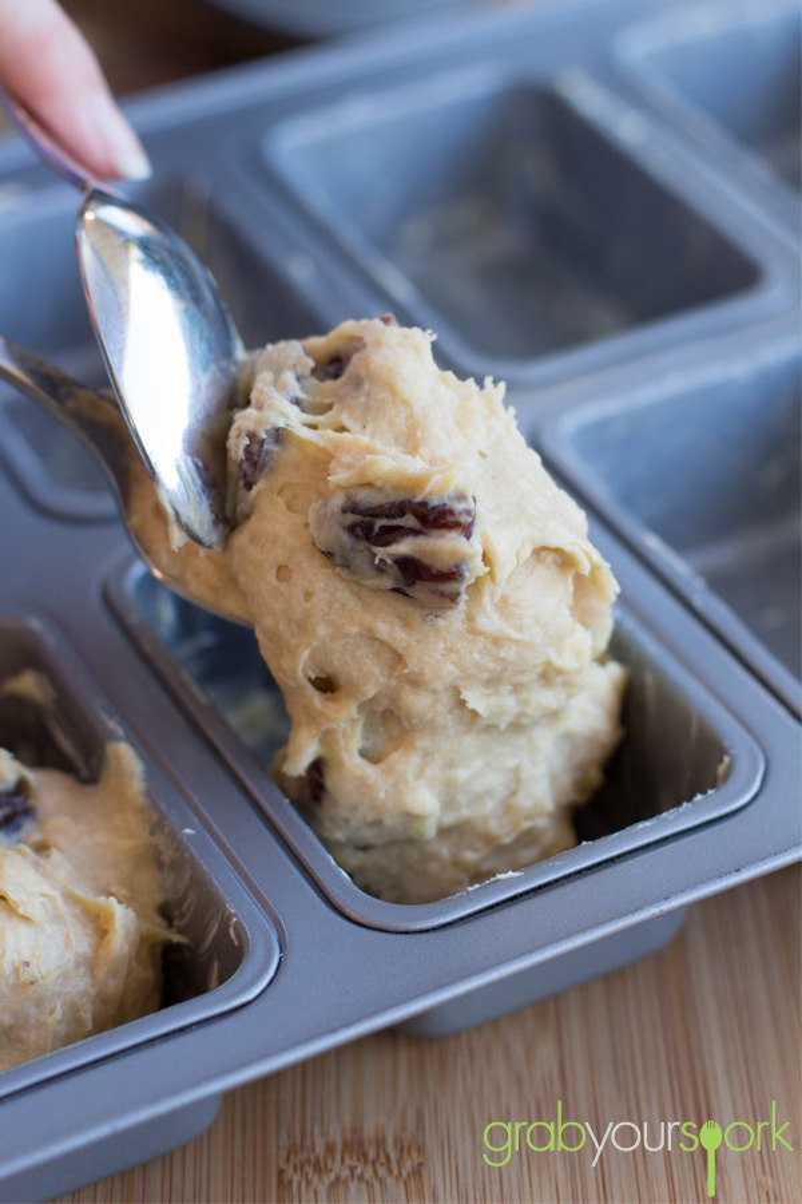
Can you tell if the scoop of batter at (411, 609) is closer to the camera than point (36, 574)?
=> yes
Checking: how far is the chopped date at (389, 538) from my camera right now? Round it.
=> 24 cm
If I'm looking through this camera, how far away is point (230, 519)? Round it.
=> 25 cm
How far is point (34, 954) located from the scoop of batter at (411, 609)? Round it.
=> 6 cm
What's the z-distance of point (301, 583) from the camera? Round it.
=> 24 cm
